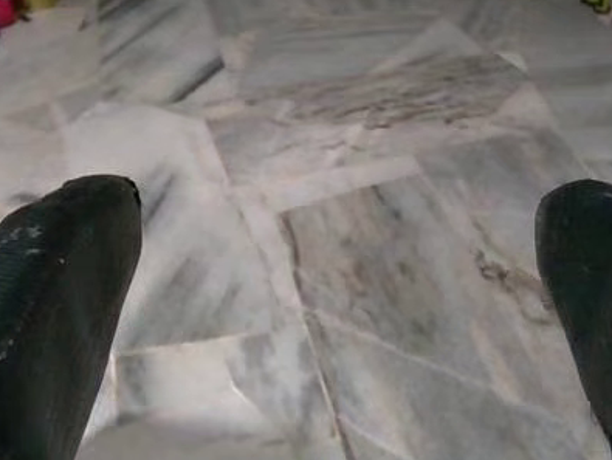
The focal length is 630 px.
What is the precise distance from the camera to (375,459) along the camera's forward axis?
87.7 centimetres

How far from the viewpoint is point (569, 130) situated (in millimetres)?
1308

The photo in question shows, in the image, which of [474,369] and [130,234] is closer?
[130,234]

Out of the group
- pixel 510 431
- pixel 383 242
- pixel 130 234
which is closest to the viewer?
pixel 130 234

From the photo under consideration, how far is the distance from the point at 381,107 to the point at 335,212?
340mm

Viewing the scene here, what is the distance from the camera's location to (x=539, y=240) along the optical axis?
11.2cm

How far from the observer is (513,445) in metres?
0.879

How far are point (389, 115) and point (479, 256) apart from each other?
42.0cm

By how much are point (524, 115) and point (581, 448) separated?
0.724m

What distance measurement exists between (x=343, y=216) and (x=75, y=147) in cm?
62.1

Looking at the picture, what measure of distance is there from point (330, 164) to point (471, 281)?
377 mm

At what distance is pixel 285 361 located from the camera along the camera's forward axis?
3.218 ft

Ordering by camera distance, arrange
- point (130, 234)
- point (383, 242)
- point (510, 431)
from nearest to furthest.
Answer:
point (130, 234) < point (510, 431) < point (383, 242)

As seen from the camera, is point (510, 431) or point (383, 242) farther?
point (383, 242)

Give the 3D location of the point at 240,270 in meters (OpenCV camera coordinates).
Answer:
(-0.112, 0.069, 1.102)

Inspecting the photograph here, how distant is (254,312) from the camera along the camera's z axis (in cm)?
104.3

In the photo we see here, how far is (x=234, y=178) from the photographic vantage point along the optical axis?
126.1cm

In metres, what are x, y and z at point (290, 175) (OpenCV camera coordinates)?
(-0.030, -0.108, 1.258)

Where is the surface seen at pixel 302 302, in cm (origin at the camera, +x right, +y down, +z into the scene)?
(-0.5, 11.8, 104.9)

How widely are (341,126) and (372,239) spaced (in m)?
0.327

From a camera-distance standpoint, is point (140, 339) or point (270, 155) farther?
point (270, 155)

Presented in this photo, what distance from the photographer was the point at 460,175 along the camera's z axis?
1230 mm

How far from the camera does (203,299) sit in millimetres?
1066
